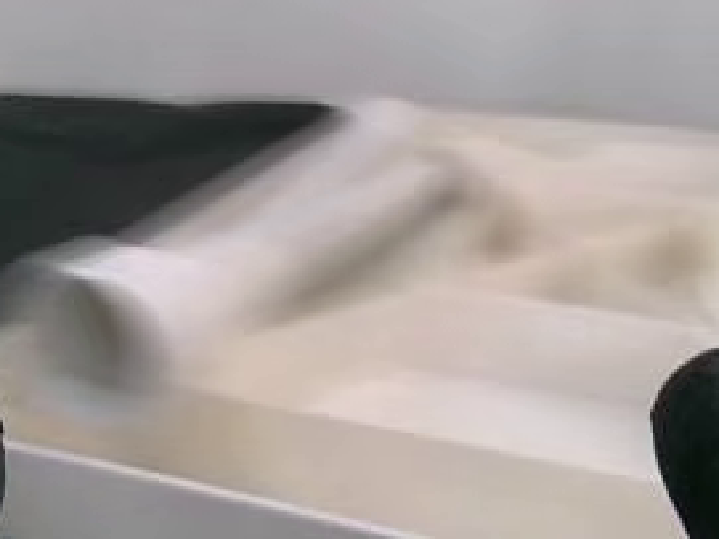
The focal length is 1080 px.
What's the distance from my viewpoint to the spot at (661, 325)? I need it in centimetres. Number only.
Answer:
37.3
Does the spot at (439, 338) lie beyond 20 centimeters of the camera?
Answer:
yes
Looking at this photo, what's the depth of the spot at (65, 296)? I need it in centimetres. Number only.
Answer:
27.0
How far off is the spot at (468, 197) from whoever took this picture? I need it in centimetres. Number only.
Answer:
54.0
